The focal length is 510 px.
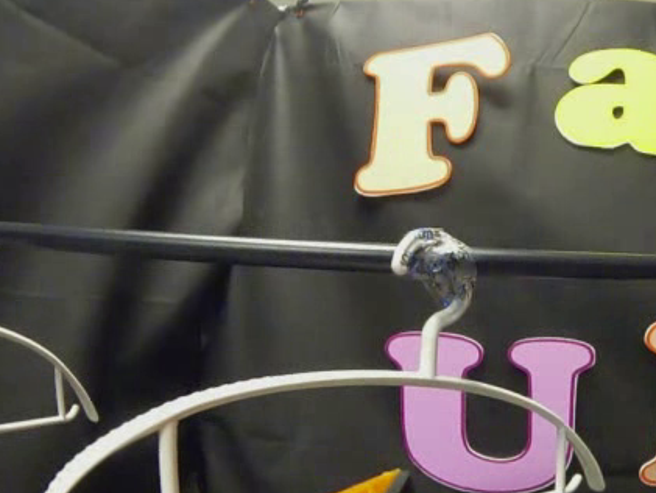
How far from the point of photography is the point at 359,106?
0.86 metres

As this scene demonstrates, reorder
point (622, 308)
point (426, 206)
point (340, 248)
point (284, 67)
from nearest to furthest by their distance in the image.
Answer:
point (340, 248), point (622, 308), point (426, 206), point (284, 67)

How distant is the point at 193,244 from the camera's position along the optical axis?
10.86 inches

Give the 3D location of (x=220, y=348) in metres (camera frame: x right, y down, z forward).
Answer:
(-0.185, 0.180, 0.794)

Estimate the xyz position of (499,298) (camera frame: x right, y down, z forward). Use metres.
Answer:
(0.228, 0.081, 0.638)

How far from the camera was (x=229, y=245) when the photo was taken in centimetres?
27.5

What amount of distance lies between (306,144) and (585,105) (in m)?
0.48

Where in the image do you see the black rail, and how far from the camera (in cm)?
[634, 262], 24.6 cm

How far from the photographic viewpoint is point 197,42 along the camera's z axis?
840mm

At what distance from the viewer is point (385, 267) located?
0.26 meters

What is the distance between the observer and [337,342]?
73.2cm

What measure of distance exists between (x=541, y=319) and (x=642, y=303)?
0.463 ft

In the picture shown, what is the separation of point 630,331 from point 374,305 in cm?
36.5

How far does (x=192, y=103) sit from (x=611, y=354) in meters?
0.80

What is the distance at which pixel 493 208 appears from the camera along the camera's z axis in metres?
0.69

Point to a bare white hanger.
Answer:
(321, 386)

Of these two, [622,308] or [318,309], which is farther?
[318,309]

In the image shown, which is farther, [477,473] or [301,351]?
[301,351]

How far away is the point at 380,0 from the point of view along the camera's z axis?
0.97 meters
